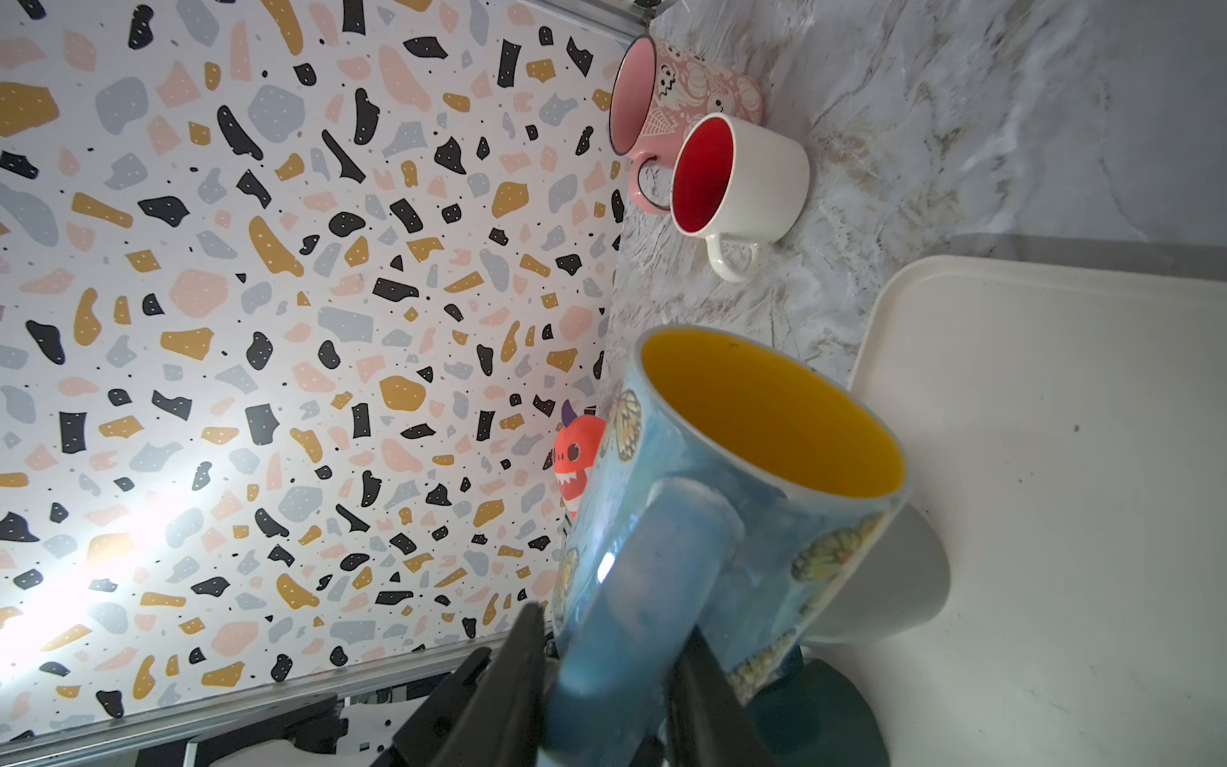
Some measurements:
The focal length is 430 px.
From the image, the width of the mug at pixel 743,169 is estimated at 0.107 metres.
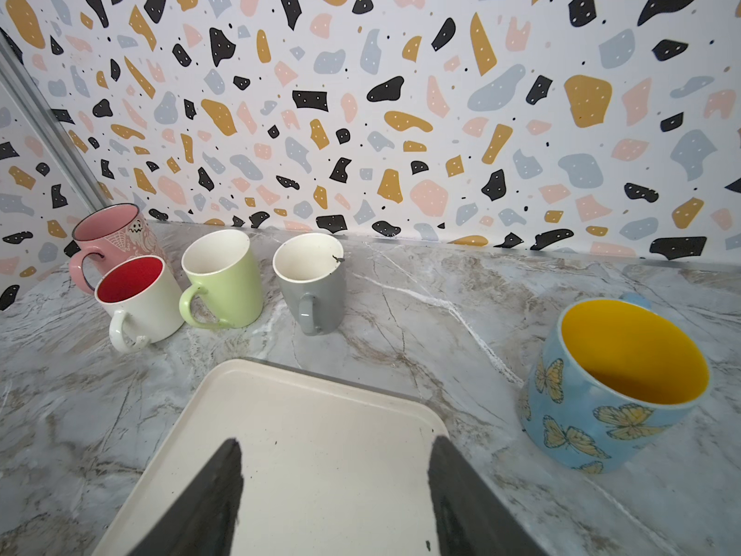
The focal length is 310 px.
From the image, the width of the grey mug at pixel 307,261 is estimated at 0.070 metres.
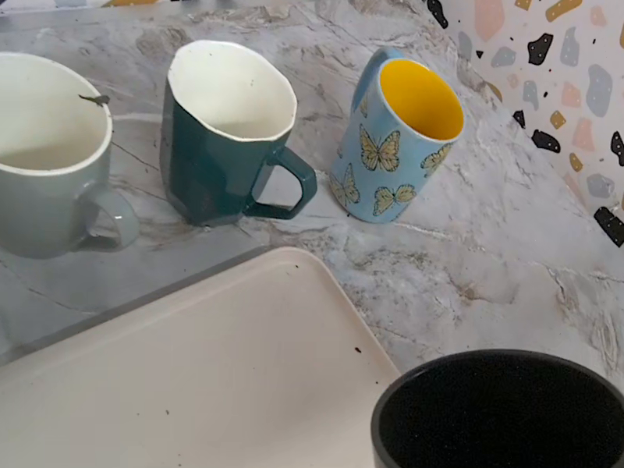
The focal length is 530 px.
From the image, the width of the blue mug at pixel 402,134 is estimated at 0.083 metres.
